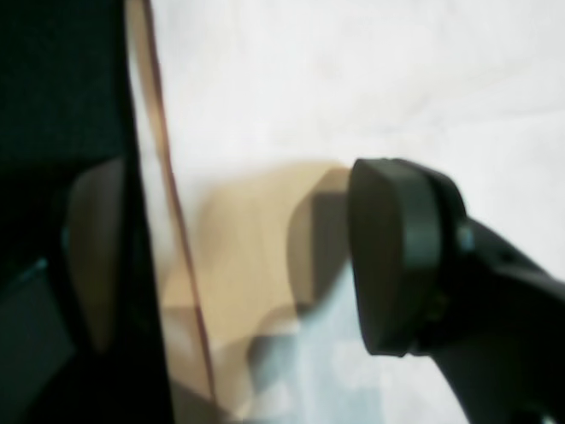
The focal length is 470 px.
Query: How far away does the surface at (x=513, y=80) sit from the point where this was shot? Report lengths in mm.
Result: About 127 mm
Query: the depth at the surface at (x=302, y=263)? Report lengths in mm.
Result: About 122 mm
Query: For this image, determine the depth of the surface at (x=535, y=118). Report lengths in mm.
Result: About 129 mm
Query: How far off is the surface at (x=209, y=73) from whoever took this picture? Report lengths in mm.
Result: About 114 mm
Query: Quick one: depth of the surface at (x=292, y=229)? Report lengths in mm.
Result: About 121 mm
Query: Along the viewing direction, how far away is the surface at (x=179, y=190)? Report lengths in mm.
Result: About 116 mm
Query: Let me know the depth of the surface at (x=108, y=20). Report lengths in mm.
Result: About 110 mm
